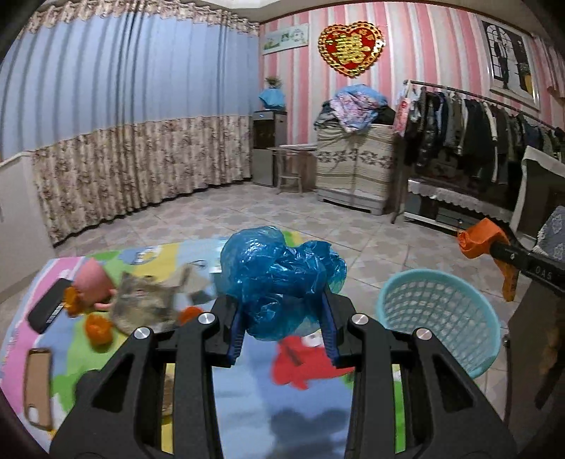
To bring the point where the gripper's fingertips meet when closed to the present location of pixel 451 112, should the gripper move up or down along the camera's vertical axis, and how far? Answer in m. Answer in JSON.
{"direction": "up", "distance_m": 0.942}

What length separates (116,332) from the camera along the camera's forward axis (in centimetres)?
23.0

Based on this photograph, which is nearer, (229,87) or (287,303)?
(287,303)

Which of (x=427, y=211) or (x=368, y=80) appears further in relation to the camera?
(x=368, y=80)

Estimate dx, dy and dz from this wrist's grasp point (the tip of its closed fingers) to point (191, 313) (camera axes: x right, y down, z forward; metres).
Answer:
(-0.127, 0.089, 0.139)

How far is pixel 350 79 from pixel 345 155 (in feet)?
3.40

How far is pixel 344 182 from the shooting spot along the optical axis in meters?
2.06

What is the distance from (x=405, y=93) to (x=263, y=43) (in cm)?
232.0

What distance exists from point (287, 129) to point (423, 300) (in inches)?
111.49

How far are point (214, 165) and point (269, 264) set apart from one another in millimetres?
2826

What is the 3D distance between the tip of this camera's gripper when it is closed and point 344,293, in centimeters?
99.4

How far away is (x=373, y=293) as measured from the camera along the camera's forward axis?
1013 millimetres

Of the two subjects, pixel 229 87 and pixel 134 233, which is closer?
pixel 134 233

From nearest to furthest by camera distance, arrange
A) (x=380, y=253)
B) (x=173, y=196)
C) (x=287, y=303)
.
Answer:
(x=287, y=303) < (x=380, y=253) < (x=173, y=196)

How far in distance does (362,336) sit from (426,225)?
7.183 feet

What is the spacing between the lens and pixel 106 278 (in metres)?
0.28

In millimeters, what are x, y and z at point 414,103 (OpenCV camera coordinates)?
(1129, -1029, 1400)

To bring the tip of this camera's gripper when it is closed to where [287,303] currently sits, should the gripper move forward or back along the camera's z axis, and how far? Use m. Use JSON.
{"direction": "back", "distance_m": 0.037}

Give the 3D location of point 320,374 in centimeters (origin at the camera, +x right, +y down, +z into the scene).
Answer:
(4.5, 17.6, 20.9)

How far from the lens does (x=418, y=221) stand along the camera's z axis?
6.086 ft

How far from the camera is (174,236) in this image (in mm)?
1550

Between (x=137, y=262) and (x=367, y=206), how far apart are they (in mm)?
1993

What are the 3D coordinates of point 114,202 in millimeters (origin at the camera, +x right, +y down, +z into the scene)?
(-1725, -231, 1761)

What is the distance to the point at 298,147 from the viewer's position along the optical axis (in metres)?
2.25

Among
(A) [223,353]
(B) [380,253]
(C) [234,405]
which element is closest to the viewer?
(A) [223,353]

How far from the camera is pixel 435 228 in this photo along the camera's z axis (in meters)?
1.73

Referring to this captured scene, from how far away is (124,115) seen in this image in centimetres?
156.1
